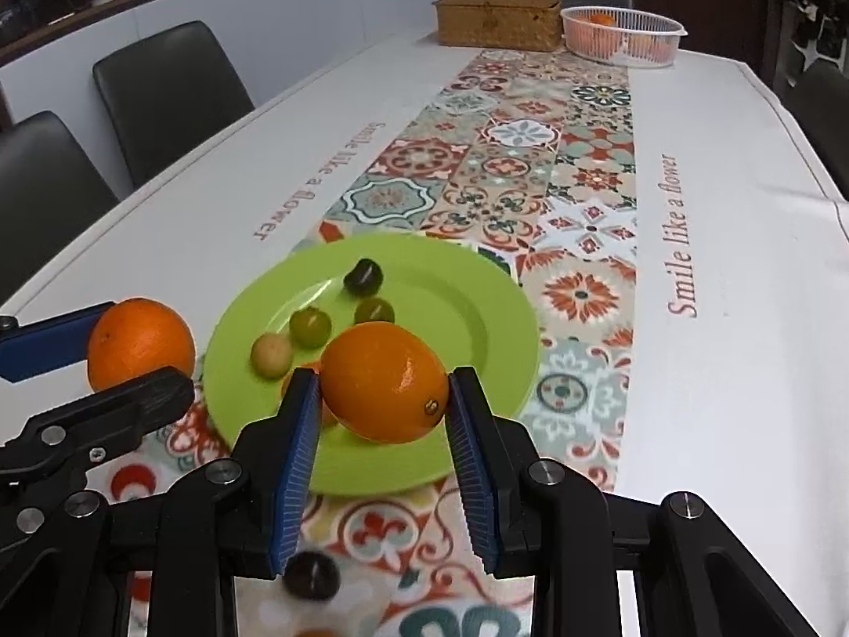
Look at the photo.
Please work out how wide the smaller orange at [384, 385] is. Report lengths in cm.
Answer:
3.3
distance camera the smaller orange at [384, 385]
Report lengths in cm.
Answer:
11.0
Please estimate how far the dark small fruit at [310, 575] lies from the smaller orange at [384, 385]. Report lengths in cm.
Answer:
14.7
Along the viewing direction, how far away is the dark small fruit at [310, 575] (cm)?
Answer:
18.7
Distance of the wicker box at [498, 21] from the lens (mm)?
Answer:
889
